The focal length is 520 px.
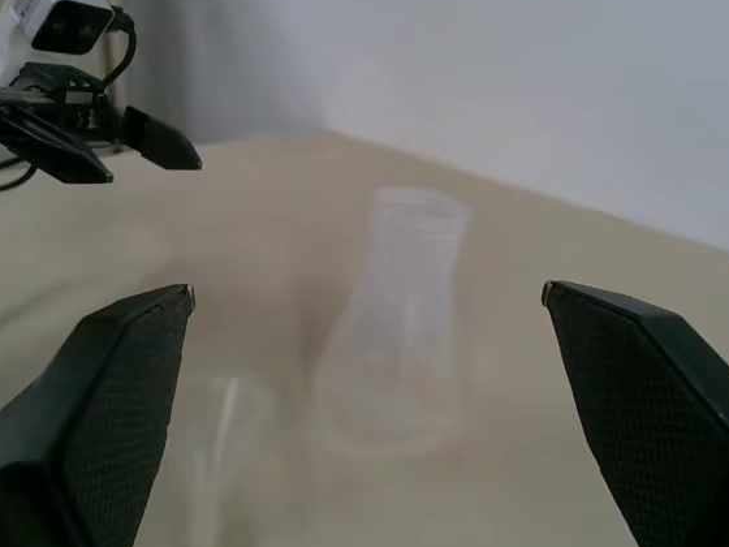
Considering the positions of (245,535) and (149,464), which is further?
(245,535)

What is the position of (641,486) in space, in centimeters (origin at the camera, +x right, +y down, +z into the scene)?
(3.8, 3.0, 7.2)

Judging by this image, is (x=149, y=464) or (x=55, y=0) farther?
(x=55, y=0)

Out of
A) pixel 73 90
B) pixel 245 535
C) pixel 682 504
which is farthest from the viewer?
pixel 73 90

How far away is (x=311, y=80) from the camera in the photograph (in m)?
0.877

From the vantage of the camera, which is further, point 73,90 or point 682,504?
point 73,90

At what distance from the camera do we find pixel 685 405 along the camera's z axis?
0.064m

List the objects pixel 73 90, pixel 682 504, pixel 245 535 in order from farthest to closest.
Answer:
pixel 73 90
pixel 245 535
pixel 682 504

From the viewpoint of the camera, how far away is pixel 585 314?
8.8 centimetres

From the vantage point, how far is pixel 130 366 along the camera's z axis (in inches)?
2.78

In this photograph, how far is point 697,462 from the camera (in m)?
0.062

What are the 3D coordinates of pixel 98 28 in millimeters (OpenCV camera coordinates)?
(-157, -145, 294)

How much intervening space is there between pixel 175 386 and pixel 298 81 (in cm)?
87.4

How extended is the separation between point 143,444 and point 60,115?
299 millimetres

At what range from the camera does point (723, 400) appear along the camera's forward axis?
62 mm

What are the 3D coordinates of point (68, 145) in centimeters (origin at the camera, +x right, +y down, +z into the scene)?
(-16.8, -7.3, 28.3)

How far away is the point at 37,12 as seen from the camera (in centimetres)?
27.1

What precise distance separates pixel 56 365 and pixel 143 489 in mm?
25

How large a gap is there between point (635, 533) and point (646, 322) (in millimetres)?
30

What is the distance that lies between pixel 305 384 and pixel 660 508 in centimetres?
25.7

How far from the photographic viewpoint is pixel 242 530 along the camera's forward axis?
22.5 cm

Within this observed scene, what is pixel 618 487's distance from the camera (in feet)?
0.253
